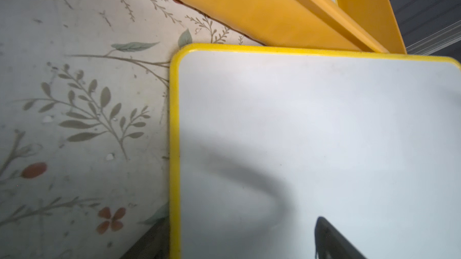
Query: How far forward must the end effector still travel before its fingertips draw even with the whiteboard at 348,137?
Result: 44 millimeters
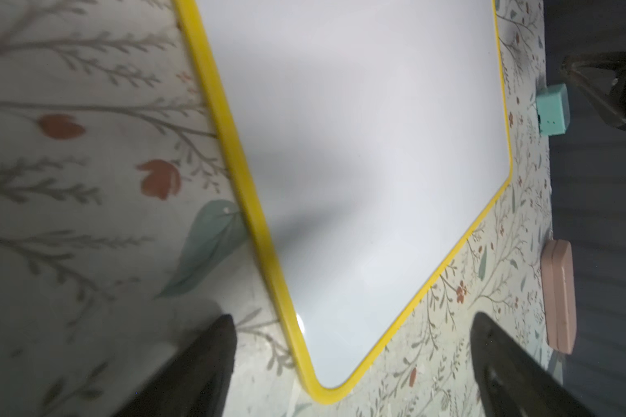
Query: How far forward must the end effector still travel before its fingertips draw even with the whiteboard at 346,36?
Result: 89 millimeters
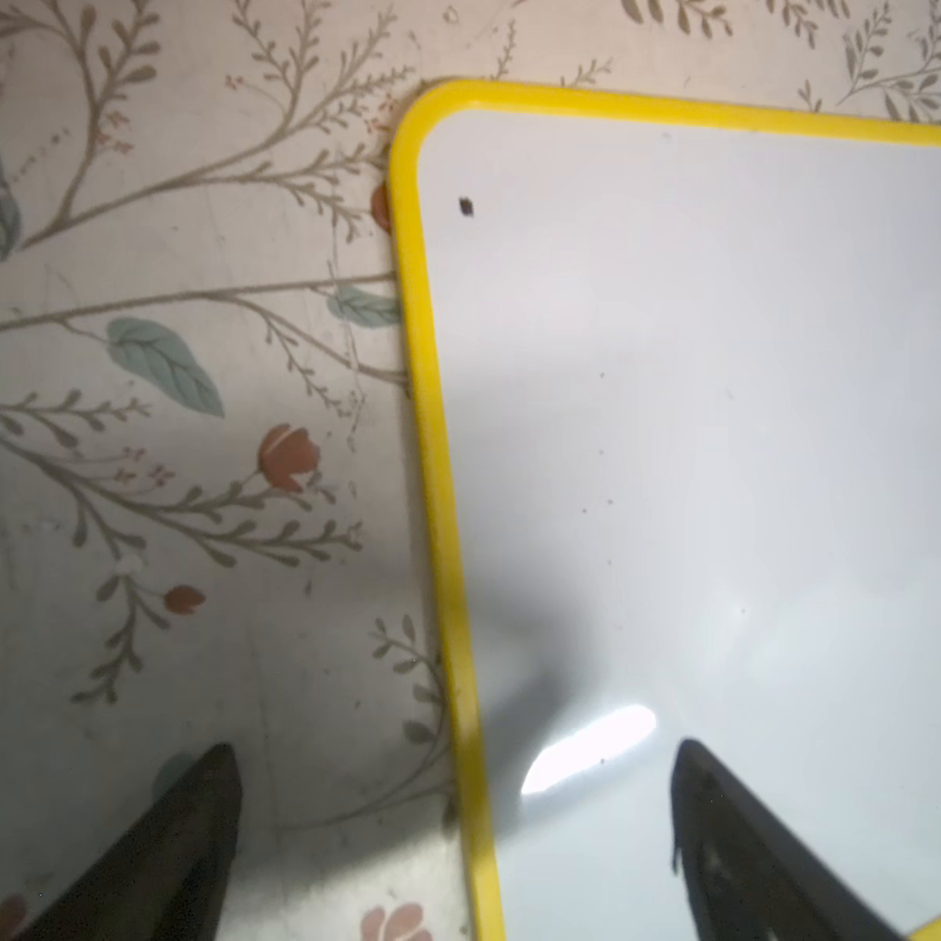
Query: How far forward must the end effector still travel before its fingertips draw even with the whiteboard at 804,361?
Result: 76 millimeters
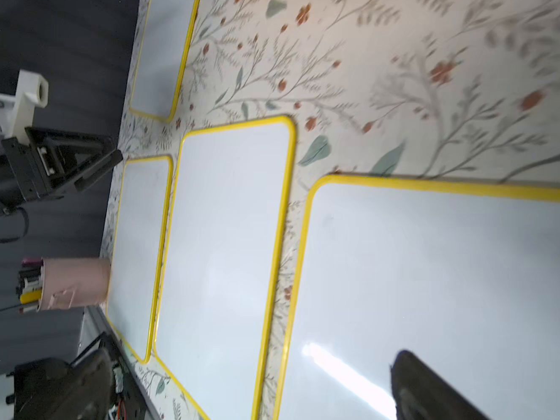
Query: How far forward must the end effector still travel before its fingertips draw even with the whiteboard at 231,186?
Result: 230 millimeters
